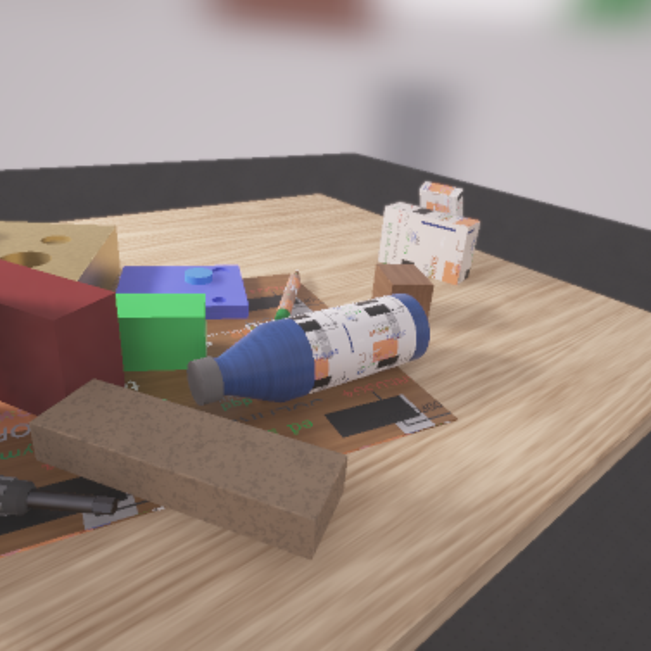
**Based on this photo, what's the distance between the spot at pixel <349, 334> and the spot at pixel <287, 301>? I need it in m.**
0.145 metres.

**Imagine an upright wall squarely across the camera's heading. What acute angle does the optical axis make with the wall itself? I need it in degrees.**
63 degrees.

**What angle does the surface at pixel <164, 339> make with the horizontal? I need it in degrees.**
90 degrees.

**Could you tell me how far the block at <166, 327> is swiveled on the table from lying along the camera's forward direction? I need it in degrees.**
77 degrees.

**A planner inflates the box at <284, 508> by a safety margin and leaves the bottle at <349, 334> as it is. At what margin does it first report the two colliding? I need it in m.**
0.014 metres.

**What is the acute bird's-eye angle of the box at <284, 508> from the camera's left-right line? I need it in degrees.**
20 degrees.

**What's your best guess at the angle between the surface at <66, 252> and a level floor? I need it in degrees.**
3 degrees.

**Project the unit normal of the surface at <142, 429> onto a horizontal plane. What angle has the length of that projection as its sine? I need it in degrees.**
0 degrees.

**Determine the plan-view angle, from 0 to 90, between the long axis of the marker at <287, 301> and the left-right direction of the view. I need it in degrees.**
86 degrees.

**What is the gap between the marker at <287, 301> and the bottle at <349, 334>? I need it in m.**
0.064 metres.

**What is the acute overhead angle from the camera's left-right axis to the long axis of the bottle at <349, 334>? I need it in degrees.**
35 degrees.

